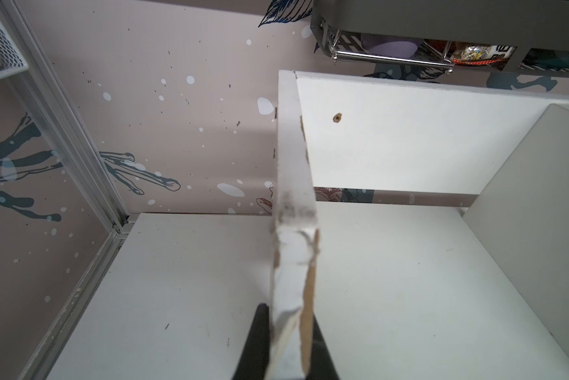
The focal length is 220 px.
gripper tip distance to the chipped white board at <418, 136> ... 14.1 centimetres
